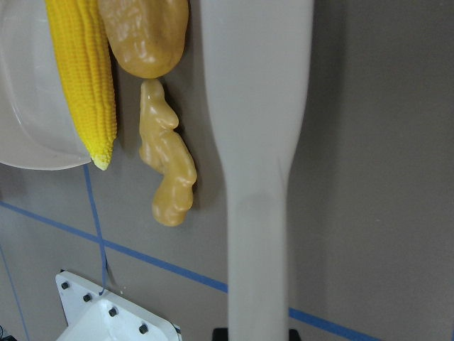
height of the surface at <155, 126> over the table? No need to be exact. around 2 centimeters
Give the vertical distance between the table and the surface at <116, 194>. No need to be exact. around 0 centimeters
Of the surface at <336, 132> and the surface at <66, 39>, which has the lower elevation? the surface at <336, 132>
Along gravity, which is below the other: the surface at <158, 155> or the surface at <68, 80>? the surface at <158, 155>
